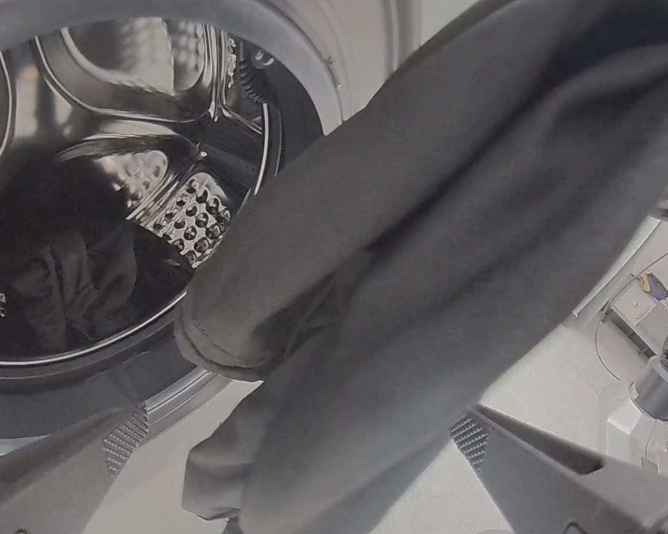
the surface at [312, 51] further from lens than the surface at [199, 175]
Options: No | Yes
-> No
Where along the depth axis is the surface at [177, 522], counting from the camera?
Options: 0.75 m | 2.85 m | 1.46 m | 0.39 m
-> 0.39 m
distance from the surface at [35, 331] to the surface at [177, 522]?
Options: 0.23 m | 0.39 m
-> 0.39 m
What depth would a depth sensor at the camera report for the surface at [273, 57]?
Options: 0.11 m | 0.32 m | 0.19 m | 0.54 m
-> 0.11 m
Distance of the surface at [35, 331] from the lens?
Options: 0.11 m | 0.22 m
-> 0.22 m
Estimate the true distance between the surface at [44, 295] and the surface at [273, 57].
Options: 0.40 m | 0.29 m
-> 0.29 m
Is it more than 0.2 m from the camera to the surface at [81, 263]?
Options: Yes | No
-> Yes
Estimate the camera's range to the surface at [44, 295].
Options: 0.22 m | 0.15 m | 0.33 m
-> 0.22 m
